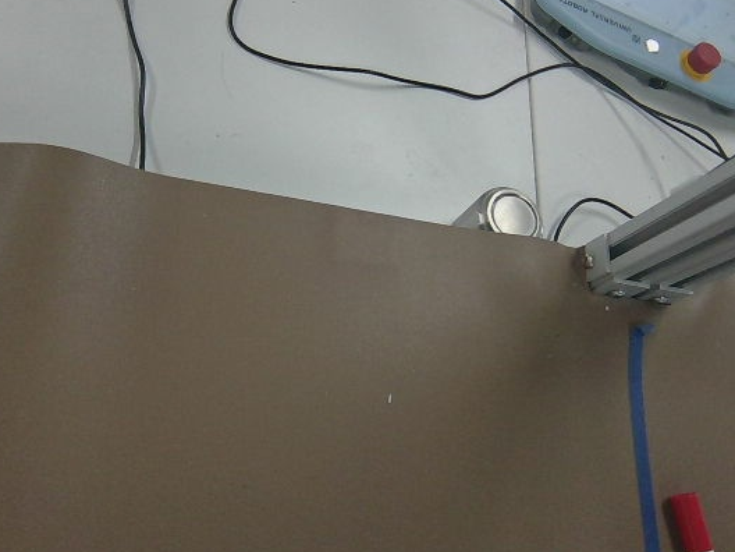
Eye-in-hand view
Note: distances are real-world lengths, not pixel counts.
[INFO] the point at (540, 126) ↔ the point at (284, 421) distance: 39.8 cm
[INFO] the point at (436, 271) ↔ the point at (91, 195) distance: 19.8 cm
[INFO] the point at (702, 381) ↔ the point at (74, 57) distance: 49.9 cm
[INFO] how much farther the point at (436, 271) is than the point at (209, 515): 8.1 cm
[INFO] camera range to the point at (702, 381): 42.4 cm
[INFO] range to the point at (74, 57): 47.9 cm
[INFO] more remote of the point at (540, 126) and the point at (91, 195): The point at (540, 126)
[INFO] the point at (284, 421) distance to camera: 33.3 cm
